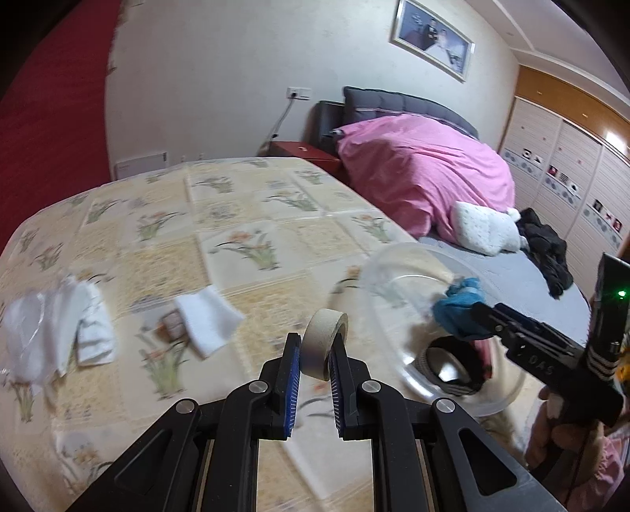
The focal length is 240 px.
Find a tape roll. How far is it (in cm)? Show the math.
Pixel: (327, 324)
Endpoints: (309, 375), (335, 310)
Span in the image = √((335 - 309)² + (375 - 310)²) = 70 px
Physical span ≈ 3.6 cm
Distance from the camera = focal length · physical span / span in the image = 240 · 3.6 / 70 = 12.3 cm
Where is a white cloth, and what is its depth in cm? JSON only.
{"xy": [211, 319], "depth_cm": 18.9}
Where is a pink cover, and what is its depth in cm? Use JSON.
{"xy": [412, 166], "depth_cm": 94.2}
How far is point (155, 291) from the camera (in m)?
0.203
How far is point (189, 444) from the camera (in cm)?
5.0
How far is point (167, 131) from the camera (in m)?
1.181
